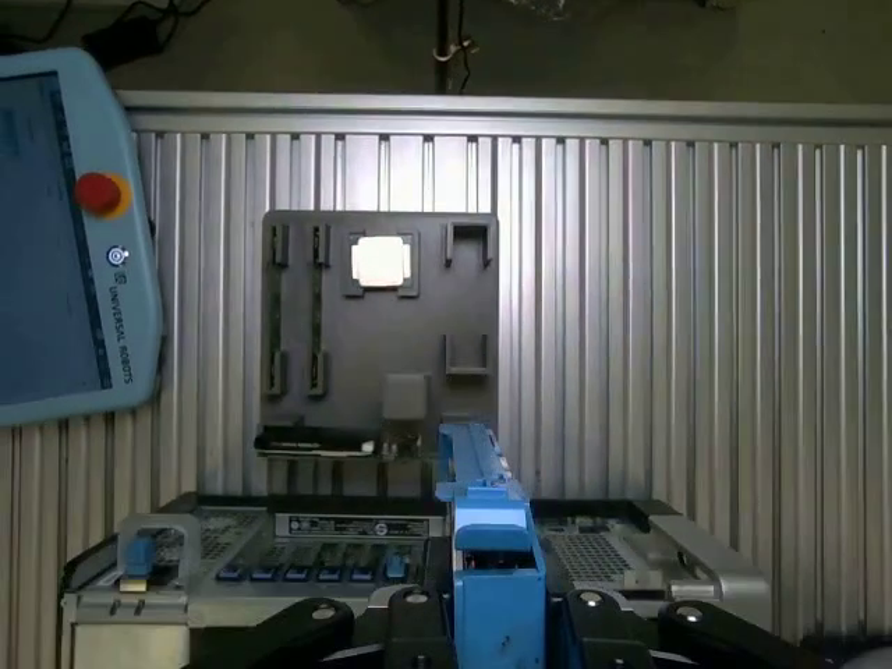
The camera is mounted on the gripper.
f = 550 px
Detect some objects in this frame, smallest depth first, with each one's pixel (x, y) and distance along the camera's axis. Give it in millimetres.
- metal server chassis: [174, 584], 321 mm
- gray plastic block: [404, 395], 342 mm
- dark gray plastic tray: [346, 364], 472 mm

